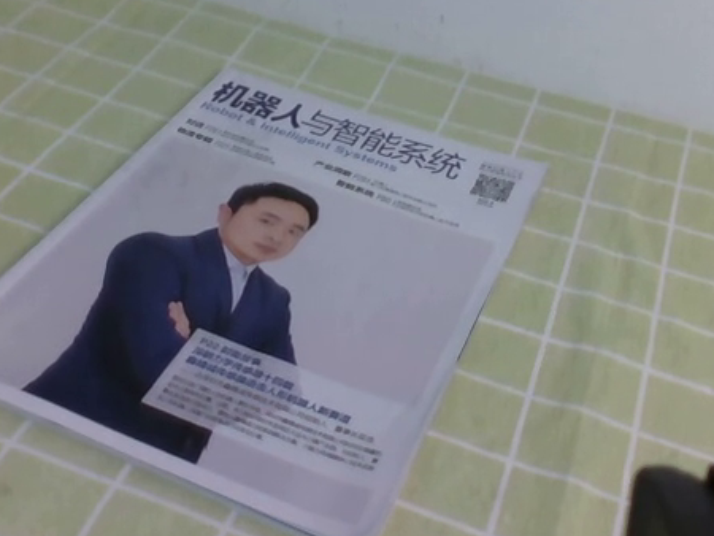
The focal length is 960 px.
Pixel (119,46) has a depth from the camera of 0.601 m.
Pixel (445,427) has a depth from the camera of 0.417 m.
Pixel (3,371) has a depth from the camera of 0.407 m.
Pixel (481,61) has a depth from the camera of 0.629 m.
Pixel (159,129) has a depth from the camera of 0.546 m.
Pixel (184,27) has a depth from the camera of 0.628 m.
